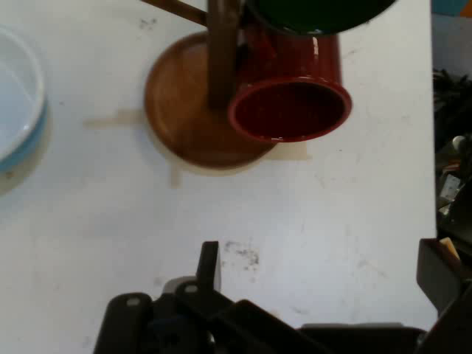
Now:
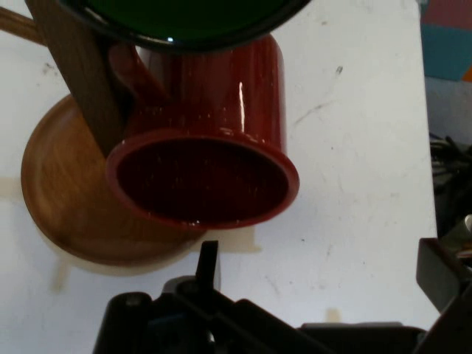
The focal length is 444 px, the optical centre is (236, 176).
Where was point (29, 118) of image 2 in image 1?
[135, 63]
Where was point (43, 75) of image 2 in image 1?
[140, 29]
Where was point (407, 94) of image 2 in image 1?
[417, 41]
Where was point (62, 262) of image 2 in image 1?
[175, 168]
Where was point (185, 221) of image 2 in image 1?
[267, 136]
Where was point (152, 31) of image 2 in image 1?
[293, 25]
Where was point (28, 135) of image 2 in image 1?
[136, 76]
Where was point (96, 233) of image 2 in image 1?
[200, 147]
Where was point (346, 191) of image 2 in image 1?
[372, 115]
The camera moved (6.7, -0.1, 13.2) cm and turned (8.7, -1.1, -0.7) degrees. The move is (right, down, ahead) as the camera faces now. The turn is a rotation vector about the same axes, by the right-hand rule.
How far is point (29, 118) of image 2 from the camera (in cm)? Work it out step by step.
Match in image 1: (135, 63)
Lens distortion: small
Without the rotation = (135, 63) rotated by (-8.7, 1.1, 0.7) degrees = (147, 132)
Disparity in x = 147 - 29 = 118 px
Pixels from centre = 147 - 236 = -89 px
Depth = (focal length · move right - pixels from centre · move ahead) / disparity = (444 · 6.7 - (-89) · 13.2) / 118 = (2974.8 - (-1174.8)) / 118 = 4149.6 / 118 = 35.2 cm
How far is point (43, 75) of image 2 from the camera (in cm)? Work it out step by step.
Match in image 1: (140, 29)
Lens distortion: small
Without the rotation = (140, 29) rotated by (-8.7, 1.1, 0.7) degrees = (154, 100)
Disparity in x = 154 - 43 = 111 px
Pixels from centre = 154 - 236 = -82 px
Depth = (focal length · move right - pixels from centre · move ahead) / disparity = (444 · 6.7 - (-82) · 13.2) / 111 = (2974.8 - (-1082.4)) / 111 = 4057.2 / 111 = 36.6 cm
